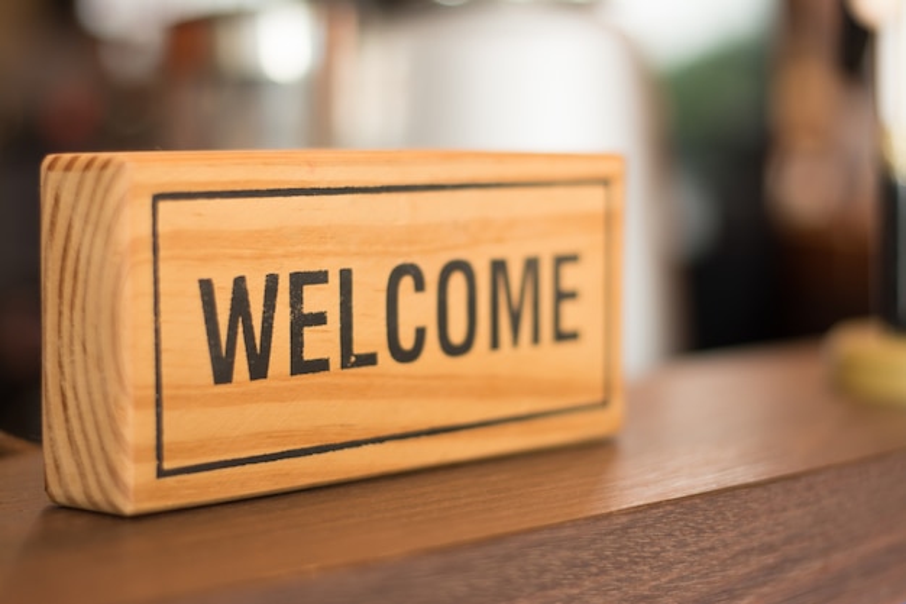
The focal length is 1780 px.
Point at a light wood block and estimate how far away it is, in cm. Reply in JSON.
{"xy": [320, 316], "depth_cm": 50.6}
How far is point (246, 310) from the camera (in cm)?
49.1
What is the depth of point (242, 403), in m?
0.49
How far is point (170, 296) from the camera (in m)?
0.48
